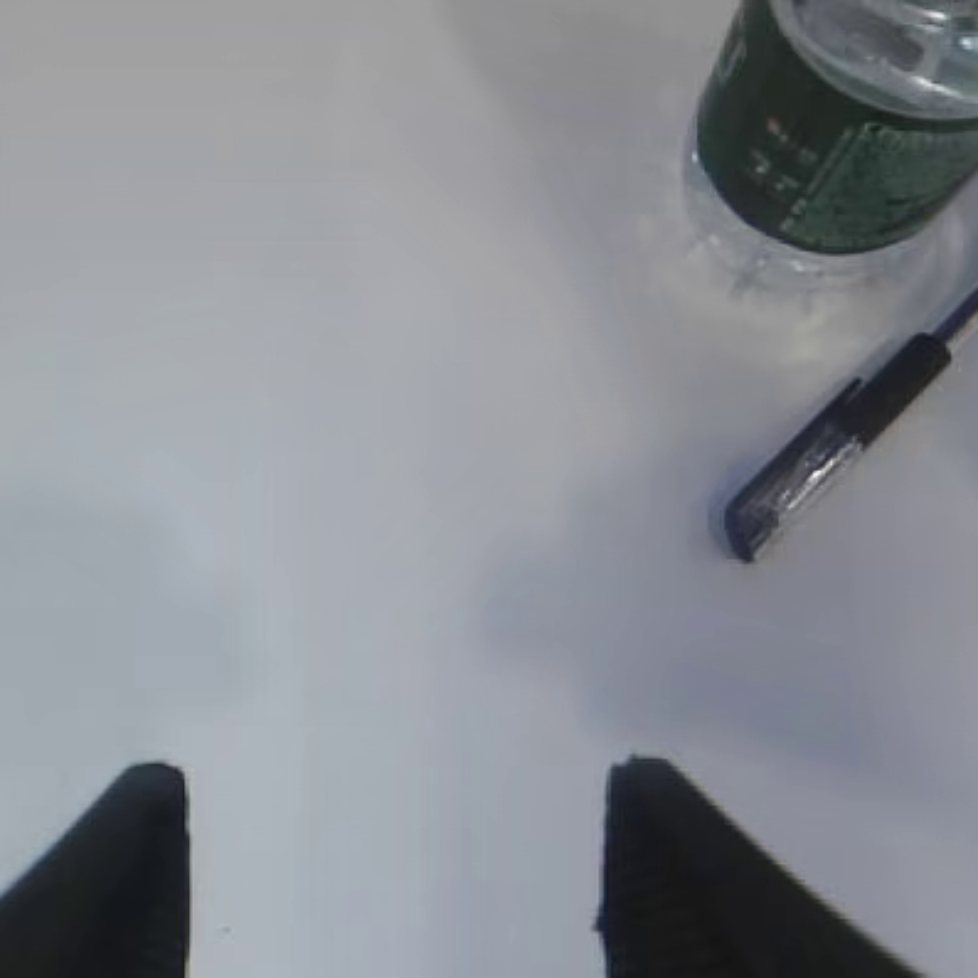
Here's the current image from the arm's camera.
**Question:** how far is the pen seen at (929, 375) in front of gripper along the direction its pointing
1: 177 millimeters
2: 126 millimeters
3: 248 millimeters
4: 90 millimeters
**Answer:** 1: 177 millimeters

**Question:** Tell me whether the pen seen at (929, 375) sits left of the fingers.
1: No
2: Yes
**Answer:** 1: No

